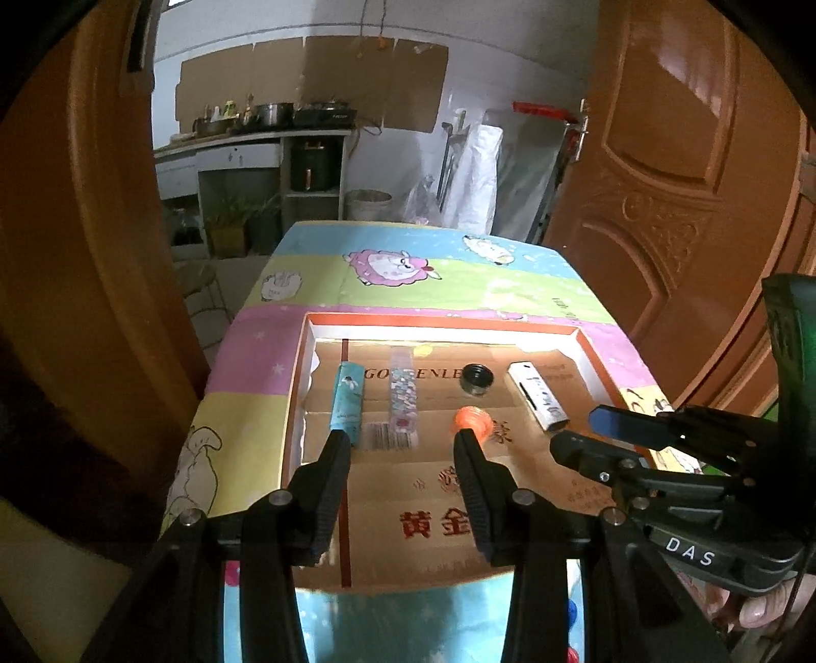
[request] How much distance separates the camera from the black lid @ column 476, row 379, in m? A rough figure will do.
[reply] 0.27 metres
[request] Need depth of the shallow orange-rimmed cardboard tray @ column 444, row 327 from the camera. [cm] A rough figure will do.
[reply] 30 centimetres
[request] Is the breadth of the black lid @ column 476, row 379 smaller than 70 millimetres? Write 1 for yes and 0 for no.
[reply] 1
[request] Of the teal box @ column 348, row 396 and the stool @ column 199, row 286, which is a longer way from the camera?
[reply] the stool
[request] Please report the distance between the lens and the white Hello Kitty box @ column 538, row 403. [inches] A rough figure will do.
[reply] 10 inches
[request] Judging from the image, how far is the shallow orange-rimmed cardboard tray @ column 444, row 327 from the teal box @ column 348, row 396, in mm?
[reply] 120 millimetres
